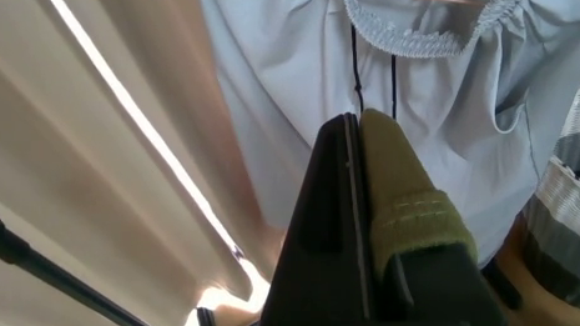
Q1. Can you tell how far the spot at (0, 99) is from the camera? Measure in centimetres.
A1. 57.8 centimetres

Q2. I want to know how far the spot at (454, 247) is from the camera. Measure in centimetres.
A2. 8.0 centimetres

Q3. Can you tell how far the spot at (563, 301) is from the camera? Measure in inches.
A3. 40.6 inches

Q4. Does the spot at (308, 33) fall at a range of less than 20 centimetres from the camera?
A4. no

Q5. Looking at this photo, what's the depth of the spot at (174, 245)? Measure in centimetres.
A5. 100.0 centimetres

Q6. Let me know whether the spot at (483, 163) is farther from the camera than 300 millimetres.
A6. yes

